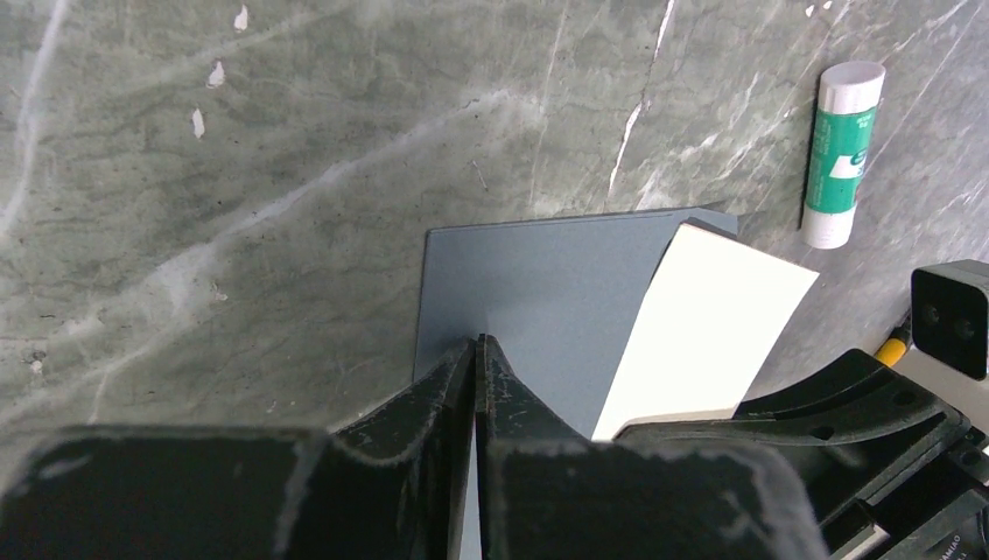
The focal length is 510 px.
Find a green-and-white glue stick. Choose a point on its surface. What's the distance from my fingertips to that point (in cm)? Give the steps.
Where the fingertips would meet: at (472, 342), depth: about 14.9 cm
Green-and-white glue stick: at (849, 93), depth: about 18.4 cm
Forward = object depth - fingertip depth = 18.4 - 14.9 = 3.5 cm
Right of the fingertips: about 13.8 cm
Down from the fingertips: about -8.7 cm
Total distance = sqrt(forward^2 + right^2 + down^2) = sqrt(3.5^2 + 13.8^2 + (-8.7)^2) = 16.7 cm
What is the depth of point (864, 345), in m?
0.412
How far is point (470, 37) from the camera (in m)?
0.110
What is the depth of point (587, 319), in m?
0.179
